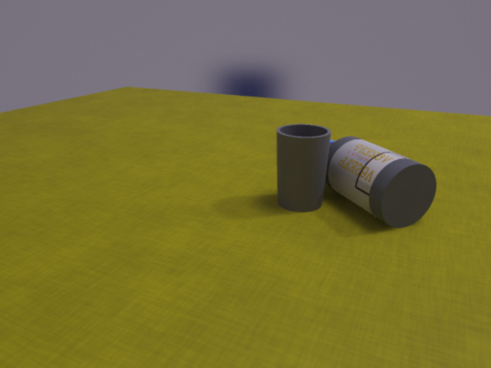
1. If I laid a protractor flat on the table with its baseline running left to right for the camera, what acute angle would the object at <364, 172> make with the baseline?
Approx. 68 degrees.
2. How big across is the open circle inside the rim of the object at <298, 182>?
Approx. 0.041 m.
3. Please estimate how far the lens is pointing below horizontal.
Approx. 22 degrees.
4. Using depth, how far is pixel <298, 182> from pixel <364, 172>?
Approx. 0.054 m.
